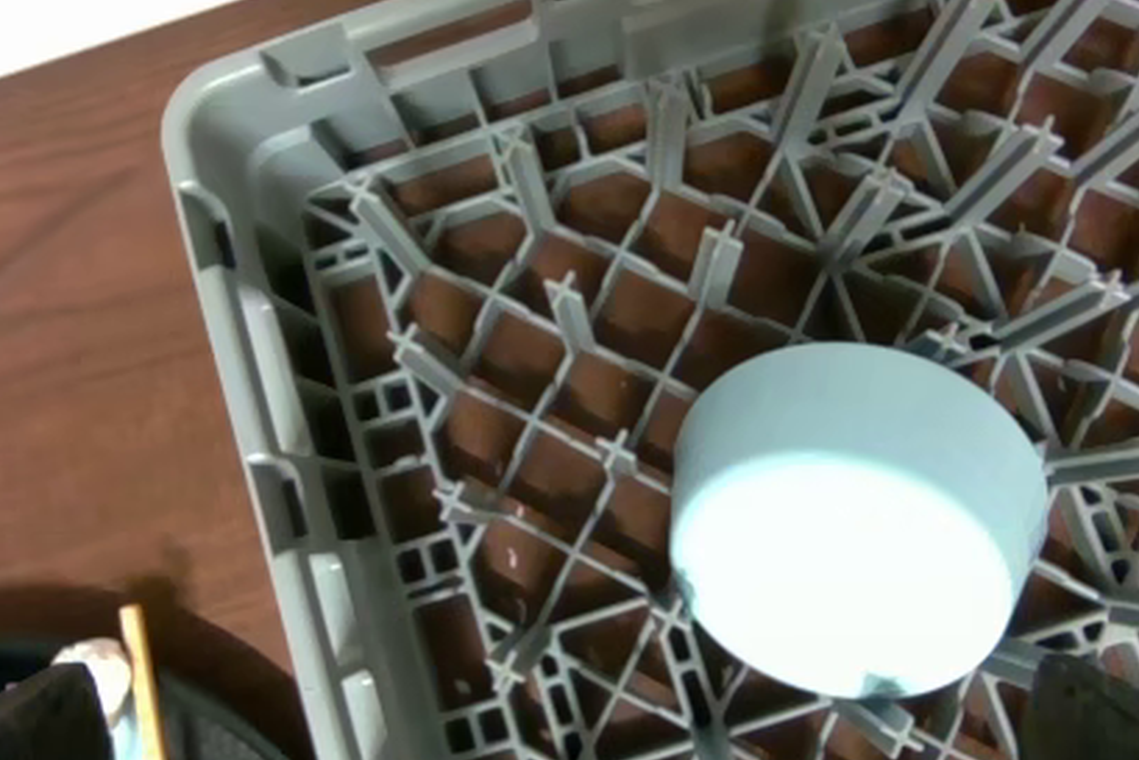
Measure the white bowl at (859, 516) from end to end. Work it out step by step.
True size ≈ 10.6 cm
Edge pixels: (672, 519), (1045, 519)
Apparent size = 1045 − 672 = 373 px
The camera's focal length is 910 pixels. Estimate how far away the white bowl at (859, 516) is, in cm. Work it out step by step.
Distance = focal length × true size / apparent size = 910 × 10.6 / 373 = 25.9 cm
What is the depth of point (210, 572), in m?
0.38
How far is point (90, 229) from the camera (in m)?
0.41
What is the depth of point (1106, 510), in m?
0.34
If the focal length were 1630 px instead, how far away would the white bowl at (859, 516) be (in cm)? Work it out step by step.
Distance = focal length × true size / apparent size = 1630 × 10.6 / 373 = 46.3 cm
